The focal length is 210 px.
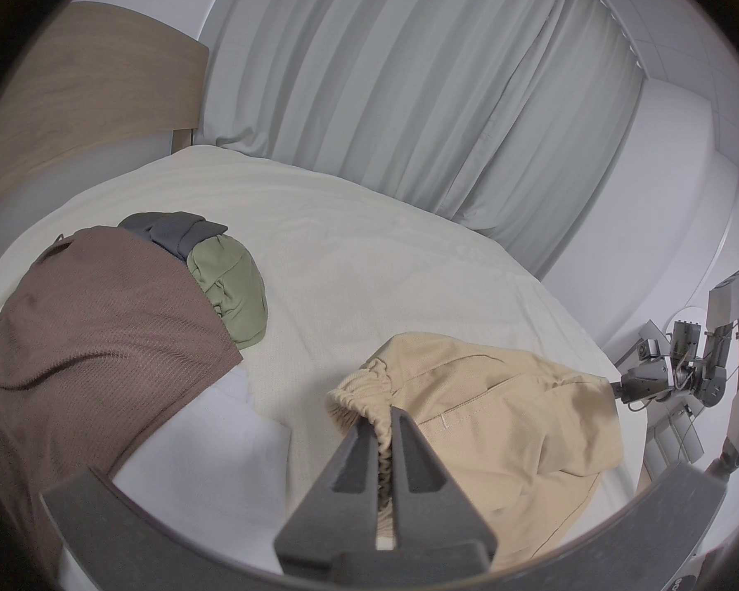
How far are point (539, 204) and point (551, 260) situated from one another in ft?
2.110

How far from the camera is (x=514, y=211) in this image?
4.154 ft

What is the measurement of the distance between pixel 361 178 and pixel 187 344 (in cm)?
112.2

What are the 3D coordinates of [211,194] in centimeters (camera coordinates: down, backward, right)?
(-22.4, -38.4, -35.1)

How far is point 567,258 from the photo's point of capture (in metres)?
1.458

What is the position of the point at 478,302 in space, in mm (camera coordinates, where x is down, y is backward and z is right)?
(15, -441, 242)

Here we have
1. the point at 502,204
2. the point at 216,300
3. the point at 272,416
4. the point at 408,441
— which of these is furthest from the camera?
the point at 502,204

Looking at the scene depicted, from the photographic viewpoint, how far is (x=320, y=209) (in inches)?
20.51

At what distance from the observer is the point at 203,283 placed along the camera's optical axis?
0.579 feet

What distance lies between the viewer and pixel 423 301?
360 mm

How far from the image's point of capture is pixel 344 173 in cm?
102.6

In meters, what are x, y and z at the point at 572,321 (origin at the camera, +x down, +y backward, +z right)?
(0.114, -0.727, 0.923)

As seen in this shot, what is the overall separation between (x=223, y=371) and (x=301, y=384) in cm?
6.9

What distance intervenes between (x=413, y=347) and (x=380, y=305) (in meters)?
0.194

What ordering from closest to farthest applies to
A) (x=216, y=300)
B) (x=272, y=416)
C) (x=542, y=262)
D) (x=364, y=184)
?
(x=272, y=416) → (x=216, y=300) → (x=364, y=184) → (x=542, y=262)

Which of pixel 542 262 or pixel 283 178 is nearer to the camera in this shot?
pixel 283 178

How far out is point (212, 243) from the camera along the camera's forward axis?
0.682 ft

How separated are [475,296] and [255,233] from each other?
47.2 cm

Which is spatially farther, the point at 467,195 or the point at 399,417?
the point at 467,195

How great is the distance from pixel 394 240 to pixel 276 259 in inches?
12.72

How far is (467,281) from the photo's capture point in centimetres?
51.8

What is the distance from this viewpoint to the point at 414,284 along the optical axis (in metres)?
0.393

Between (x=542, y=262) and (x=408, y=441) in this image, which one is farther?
(x=542, y=262)
